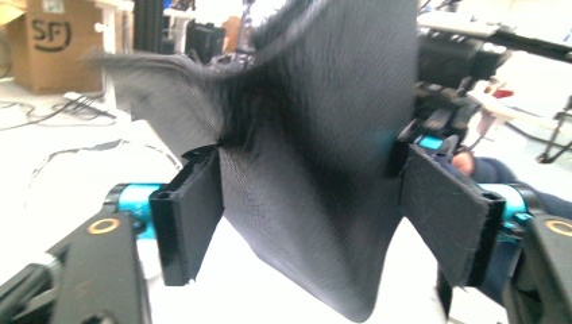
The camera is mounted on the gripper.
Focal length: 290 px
- Let me know how far beyond the spot at pixel (383, 161) the spot at pixel (459, 53) sits along the viewing direction.
A: 9 cm
B: 5 cm
C: 18 cm
- A
- Of the spot at pixel (61, 51) and the spot at pixel (105, 26), which lies nearer to the camera?
A: the spot at pixel (61, 51)
B: the spot at pixel (105, 26)
- B
- How far from the camera would you say the spot at pixel (78, 34) is?
A: 210 cm
B: 340 cm
C: 129 cm
- A
